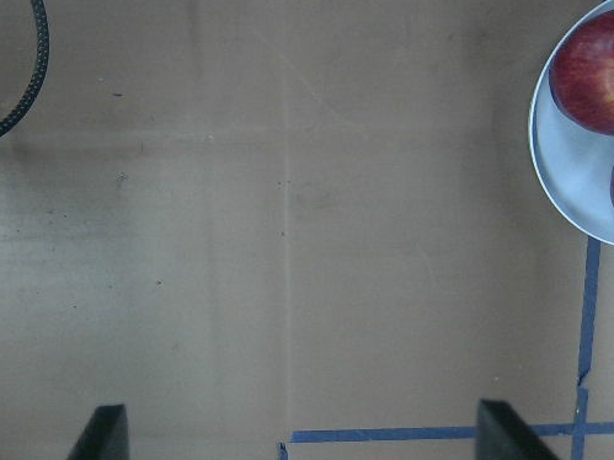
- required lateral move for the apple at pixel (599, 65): right
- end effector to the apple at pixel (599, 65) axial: 19.4 cm
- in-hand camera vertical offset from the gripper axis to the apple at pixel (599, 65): 12.6 cm up
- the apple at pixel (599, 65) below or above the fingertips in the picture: above
